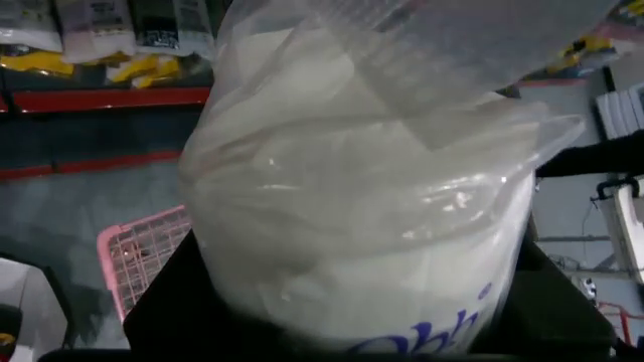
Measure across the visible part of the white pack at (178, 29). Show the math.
Real span: about 13.7 cm
Endpoints: (137, 29), (210, 29)
Span in the image = 210 - 137 = 73 px
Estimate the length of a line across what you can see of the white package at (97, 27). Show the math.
Real span: about 11.8 cm
Endpoints: (64, 32), (131, 23)
Span in the image = sqrt((131 - 64)^2 + (32 - 23)^2) = 68 px
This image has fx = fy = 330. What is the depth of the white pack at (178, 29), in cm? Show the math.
Distance = focal length * real span / span in the image = 330 * 13.7 / 73 = 61.9 cm
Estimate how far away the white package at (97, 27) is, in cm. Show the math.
Distance = focal length * real span / span in the image = 330 * 11.8 / 68 = 57.3 cm
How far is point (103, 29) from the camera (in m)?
0.60
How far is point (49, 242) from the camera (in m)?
0.96
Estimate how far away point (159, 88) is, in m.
0.71
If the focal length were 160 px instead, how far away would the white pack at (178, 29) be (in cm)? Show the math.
Distance = focal length * real span / span in the image = 160 * 13.7 / 73 = 30.0 cm
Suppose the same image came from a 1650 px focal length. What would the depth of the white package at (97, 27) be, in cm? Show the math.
Distance = focal length * real span / span in the image = 1650 * 11.8 / 68 = 286.3 cm
